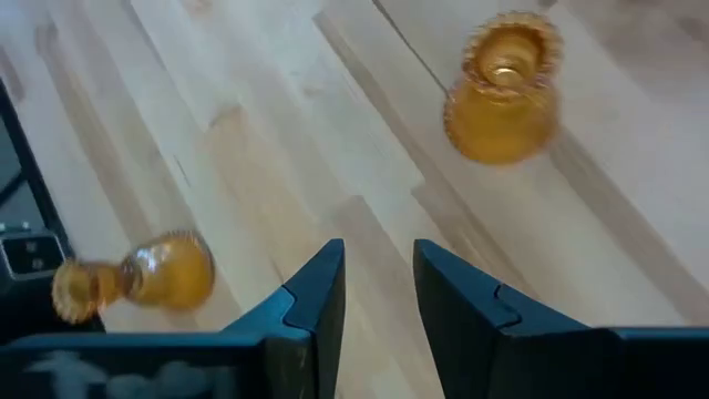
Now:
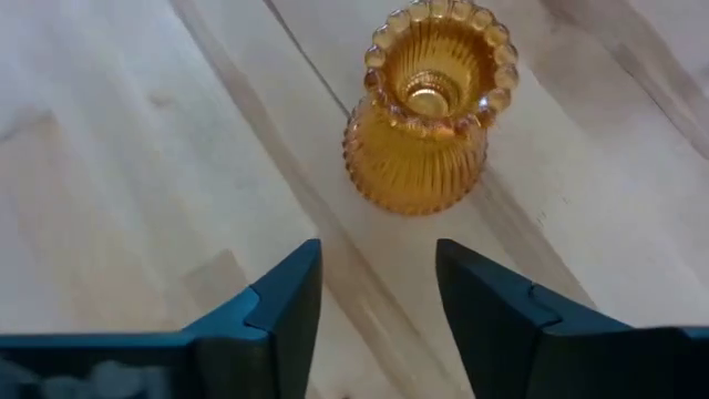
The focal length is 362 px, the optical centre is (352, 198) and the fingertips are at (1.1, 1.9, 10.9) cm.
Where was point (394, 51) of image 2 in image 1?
[482, 47]
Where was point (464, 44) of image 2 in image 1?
[527, 38]
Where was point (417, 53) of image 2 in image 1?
[497, 46]
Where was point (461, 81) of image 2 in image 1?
[527, 61]
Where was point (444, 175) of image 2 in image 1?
[521, 129]
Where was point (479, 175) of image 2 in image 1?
[550, 130]
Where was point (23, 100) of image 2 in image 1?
[220, 95]
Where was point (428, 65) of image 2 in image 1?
[505, 53]
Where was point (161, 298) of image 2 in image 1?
[315, 228]
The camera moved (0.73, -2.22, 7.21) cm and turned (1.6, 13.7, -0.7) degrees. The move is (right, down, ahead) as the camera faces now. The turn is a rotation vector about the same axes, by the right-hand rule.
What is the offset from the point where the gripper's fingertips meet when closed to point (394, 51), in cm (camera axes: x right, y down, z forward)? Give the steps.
In image 1: (482, 47)
Lens distortion: small
Without the rotation = (482, 47) rotated by (-1.6, -13.7, 0.7) degrees = (391, 67)
Disparity in y = 67 - 51 = 16 px
Pixels from centre = 67 - 198 = -131 px
Depth = (focal length × move down - pixels from centre × move ahead) / disparity = (362 × (-2.22) - (-131) × 7.21) / 16 = (-803.64 - (-944.51)) / 16 = 140.87 / 16 = 8.8 cm
Right of the camera = (x - centre x) × depth / focal length = (394 - 352) × 8.8 / 362 = 1.0 cm
Down from the camera = (y - centre y) × depth / focal length = (51 - 198) × 8.8 / 362 = -3.6 cm
Offset = (right, down, depth) - fingertips = (1.0, -3.6, 8.8) - (1.1, 1.9, 10.9) = (-0.1, -5.5, -2.1) cm
Would the fingertips close on that exact spot? no
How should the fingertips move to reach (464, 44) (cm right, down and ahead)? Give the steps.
In image 1: (527, 38)
Lens distortion: small
Without the rotation = (527, 38) rotated by (-1.6, -13.7, 0.7) degrees = (430, 63)
Disparity in x = 430 - 464 = -34 px
Pixels from centre = 430 - 352 = 78 px
Depth = (focal length × move right - pixels from centre × move ahead) / disparity = (362 × 0.73 - 78 × 7.21) / (-34) = (264.26 - 562.38) / (-34) = -298.12 / (-34) = 8.8 cm
Right of the camera = (x - centre x) × depth / focal length = (464 - 352) × 8.8 / 362 = 2.7 cm
Down from the camera = (y - centre y) × depth / focal length = (44 - 198) × 8.8 / 362 = -3.7 cm
Offset = (right, down, depth) - fingertips = (2.7, -3.7, 8.8) - (1.1, 1.9, 10.9) = (1.6, -5.6, -2.1) cm
Would the fingertips close on that exact spot? no
